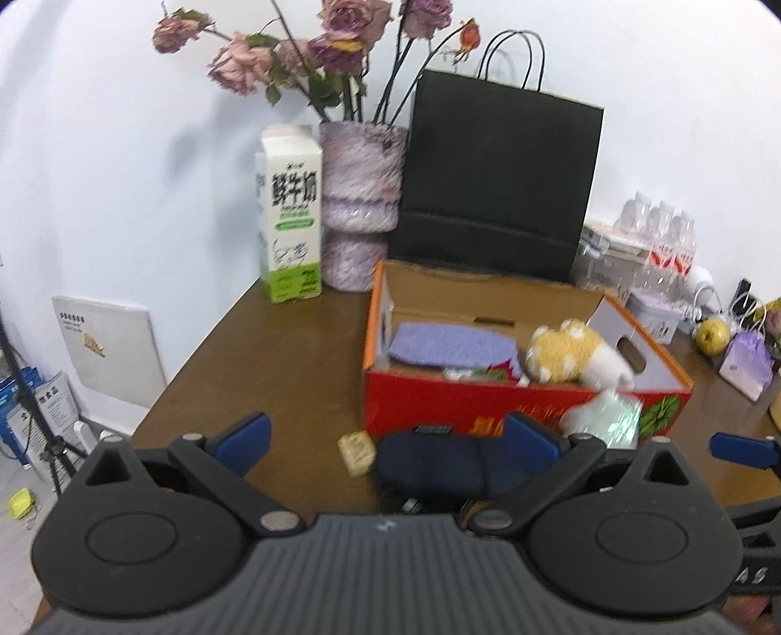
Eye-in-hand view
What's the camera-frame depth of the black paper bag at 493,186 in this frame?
The camera is 17.5 in from the black paper bag at 493,186.
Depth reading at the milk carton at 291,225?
Approximately 17.2 in.
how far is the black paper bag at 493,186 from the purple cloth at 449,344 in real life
8.7 in or so.
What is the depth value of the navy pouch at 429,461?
About 9.1 in.
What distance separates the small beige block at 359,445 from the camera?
It's about 10.5 in away.
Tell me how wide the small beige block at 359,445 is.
Close to 1.1 in.
